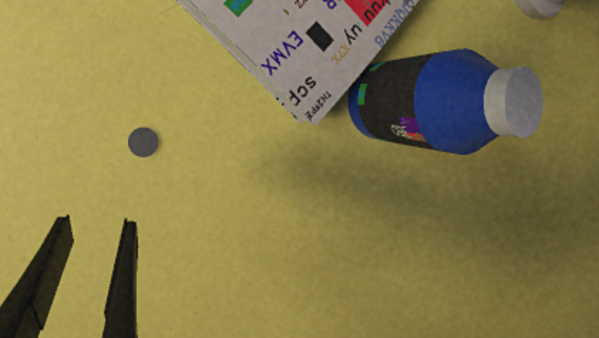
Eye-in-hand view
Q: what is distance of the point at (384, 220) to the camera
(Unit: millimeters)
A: About 294 mm
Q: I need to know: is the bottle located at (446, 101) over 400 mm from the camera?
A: Nope
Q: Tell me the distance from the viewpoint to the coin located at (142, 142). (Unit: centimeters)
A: About 22.4 cm
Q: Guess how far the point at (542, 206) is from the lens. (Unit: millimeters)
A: About 366 mm
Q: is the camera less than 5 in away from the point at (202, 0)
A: Nope
